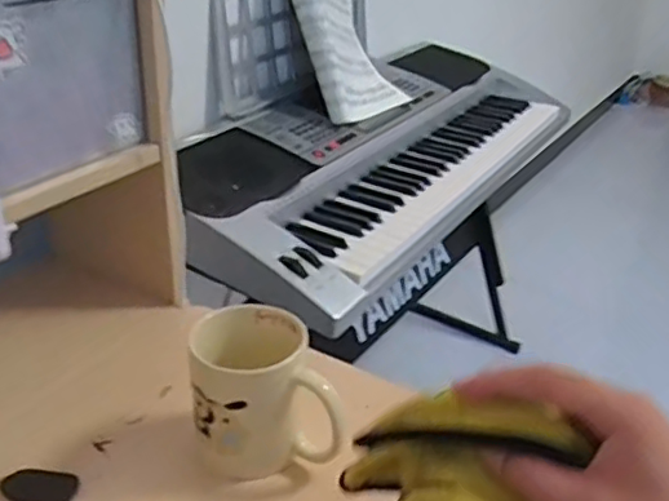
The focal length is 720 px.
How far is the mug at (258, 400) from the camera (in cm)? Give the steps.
Opposite edges: (260, 304), (260, 479)
Actual size ≈ 12.5 cm
Size in the image = 479 - 304 = 175 px
Depth = focal length · actual size / size in the image = 720 · 12.5 / 175 = 51.4 cm
